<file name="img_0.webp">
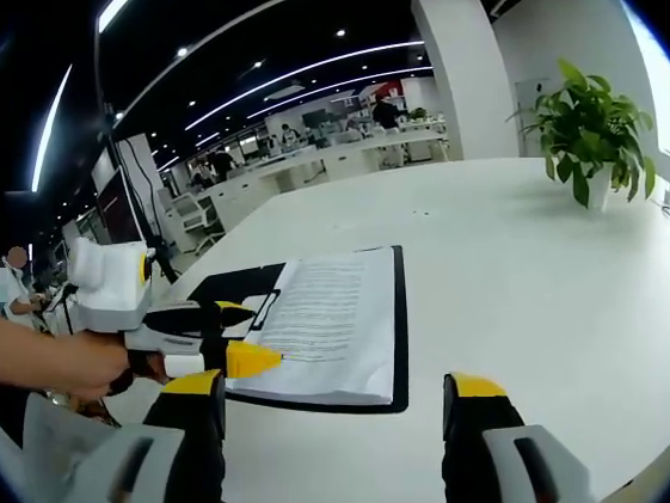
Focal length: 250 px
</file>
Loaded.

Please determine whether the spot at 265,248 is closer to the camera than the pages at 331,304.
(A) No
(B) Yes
(A) No
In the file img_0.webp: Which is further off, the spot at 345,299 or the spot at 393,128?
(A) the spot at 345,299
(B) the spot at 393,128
(B) the spot at 393,128
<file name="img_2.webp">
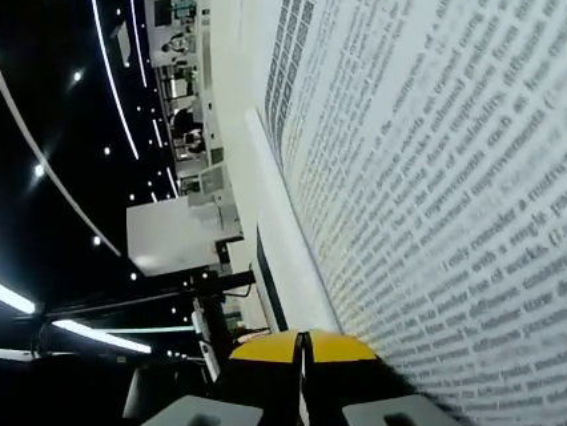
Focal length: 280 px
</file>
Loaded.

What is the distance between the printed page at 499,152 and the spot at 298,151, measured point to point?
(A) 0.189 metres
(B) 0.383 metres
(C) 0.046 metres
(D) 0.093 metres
(D) 0.093 metres
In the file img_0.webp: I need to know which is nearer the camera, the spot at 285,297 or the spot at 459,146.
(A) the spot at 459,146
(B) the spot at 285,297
(B) the spot at 285,297
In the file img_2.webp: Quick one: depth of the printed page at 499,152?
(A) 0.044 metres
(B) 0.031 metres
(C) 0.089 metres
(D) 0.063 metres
(B) 0.031 metres
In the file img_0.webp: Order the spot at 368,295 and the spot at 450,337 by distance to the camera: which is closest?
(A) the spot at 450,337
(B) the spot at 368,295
(A) the spot at 450,337
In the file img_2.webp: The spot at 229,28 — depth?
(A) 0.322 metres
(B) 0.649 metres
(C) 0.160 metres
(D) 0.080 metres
(A) 0.322 metres
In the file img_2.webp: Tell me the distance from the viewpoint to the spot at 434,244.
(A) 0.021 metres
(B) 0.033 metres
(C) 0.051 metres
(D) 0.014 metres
(C) 0.051 metres
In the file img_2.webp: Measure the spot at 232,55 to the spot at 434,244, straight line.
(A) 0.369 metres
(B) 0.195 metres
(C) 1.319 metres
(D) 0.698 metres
(A) 0.369 metres
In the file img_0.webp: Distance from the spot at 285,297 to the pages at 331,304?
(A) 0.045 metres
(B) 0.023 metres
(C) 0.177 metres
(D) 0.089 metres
(D) 0.089 metres
